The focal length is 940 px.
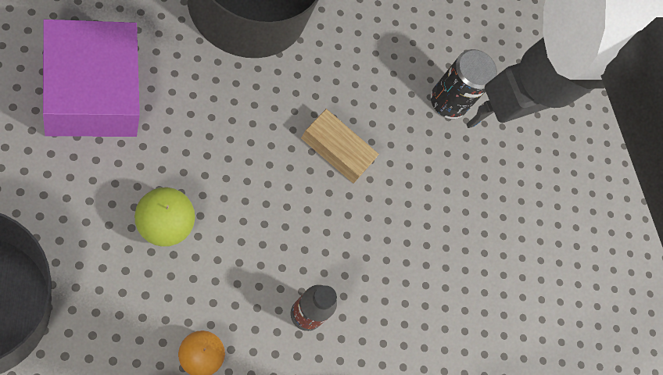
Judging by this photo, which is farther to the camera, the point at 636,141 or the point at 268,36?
the point at 268,36

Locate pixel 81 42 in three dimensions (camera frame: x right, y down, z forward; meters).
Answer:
(-0.349, -0.203, 1.307)

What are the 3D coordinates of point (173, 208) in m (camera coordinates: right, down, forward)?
(-0.214, 0.028, 1.264)

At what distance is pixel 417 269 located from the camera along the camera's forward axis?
1403mm

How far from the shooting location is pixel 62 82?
1.281m

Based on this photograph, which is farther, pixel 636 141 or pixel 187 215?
pixel 187 215

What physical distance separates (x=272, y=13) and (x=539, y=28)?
46.7 cm

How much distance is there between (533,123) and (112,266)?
2.345ft

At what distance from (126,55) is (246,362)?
46.3 centimetres

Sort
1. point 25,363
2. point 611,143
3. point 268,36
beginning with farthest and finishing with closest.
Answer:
point 611,143, point 268,36, point 25,363

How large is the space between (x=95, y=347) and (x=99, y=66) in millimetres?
387

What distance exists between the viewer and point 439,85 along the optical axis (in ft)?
4.806

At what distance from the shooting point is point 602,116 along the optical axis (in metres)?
1.578

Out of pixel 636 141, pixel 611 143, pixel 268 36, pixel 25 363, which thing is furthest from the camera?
pixel 611 143

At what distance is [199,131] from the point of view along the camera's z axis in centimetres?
139.2

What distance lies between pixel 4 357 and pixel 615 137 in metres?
1.021

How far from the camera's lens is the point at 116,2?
4.689ft

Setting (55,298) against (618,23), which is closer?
(618,23)

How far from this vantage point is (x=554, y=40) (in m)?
0.824

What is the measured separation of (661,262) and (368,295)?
0.501 m

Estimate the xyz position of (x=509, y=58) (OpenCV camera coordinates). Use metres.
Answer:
(0.299, -0.217, 1.572)

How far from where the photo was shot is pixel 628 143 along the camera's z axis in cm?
74.8

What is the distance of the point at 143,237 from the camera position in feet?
4.215
